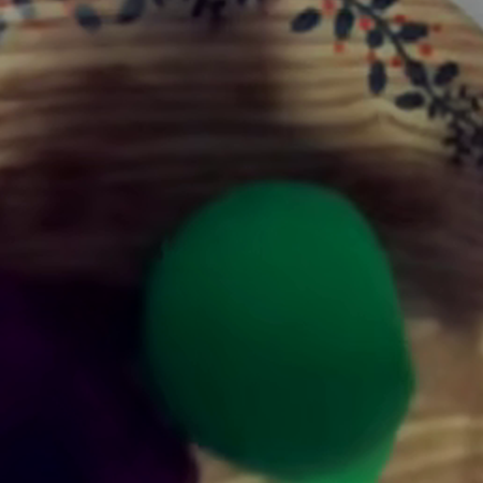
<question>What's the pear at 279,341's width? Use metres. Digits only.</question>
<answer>0.060</answer>
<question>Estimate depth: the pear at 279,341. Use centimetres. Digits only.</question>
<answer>13.9</answer>
